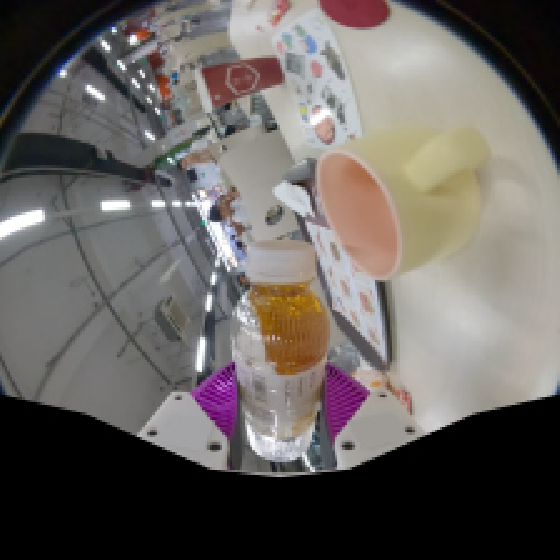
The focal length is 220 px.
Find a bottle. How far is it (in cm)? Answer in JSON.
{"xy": [281, 331], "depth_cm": 9.6}
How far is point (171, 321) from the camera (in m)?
4.01
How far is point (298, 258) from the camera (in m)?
0.10
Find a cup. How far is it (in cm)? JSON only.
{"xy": [398, 201], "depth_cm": 7.7}
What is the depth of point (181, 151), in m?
5.51
